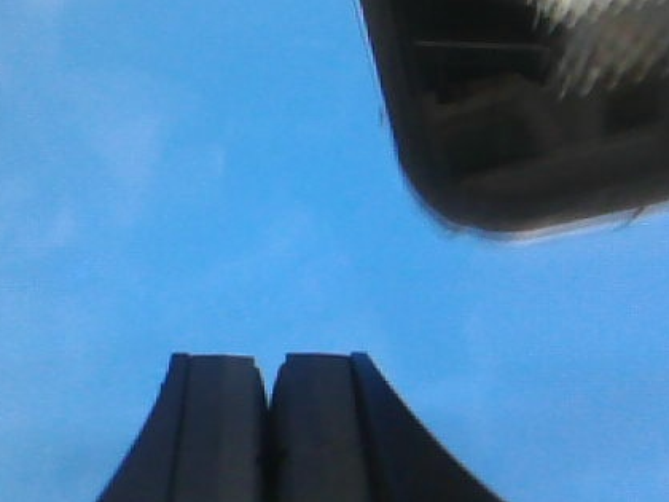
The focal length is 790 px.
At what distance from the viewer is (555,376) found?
268 mm

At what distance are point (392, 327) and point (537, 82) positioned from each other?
0.300 ft

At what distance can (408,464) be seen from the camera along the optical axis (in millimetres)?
86

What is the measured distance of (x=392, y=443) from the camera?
3.52 inches

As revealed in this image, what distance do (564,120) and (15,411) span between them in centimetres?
19.7

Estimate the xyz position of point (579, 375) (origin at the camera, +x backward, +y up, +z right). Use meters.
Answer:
(-0.268, -0.040, 0.079)

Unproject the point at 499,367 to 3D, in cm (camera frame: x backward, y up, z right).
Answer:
(-26.7, -3.8, 5.3)

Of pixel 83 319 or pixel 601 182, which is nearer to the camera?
pixel 83 319

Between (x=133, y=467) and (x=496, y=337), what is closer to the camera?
(x=133, y=467)

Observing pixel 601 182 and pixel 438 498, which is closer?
pixel 438 498

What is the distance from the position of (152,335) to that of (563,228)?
139 millimetres

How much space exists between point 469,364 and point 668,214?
3.23 inches

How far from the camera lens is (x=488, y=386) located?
267 mm

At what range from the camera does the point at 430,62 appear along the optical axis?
250mm

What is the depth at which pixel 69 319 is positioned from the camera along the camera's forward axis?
9.36 inches

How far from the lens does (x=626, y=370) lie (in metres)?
0.27

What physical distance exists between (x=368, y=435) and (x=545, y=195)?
0.624 ft

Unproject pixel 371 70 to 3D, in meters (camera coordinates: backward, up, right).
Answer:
(-0.251, 0.058, 0.012)

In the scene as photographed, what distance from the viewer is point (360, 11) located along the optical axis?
9.61 inches

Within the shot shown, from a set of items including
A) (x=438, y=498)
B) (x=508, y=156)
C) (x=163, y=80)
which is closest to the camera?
(x=438, y=498)

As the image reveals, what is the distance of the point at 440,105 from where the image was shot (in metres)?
0.26

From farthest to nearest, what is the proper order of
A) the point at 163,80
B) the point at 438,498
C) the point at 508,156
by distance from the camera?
the point at 508,156 → the point at 163,80 → the point at 438,498

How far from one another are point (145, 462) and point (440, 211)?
7.53 inches
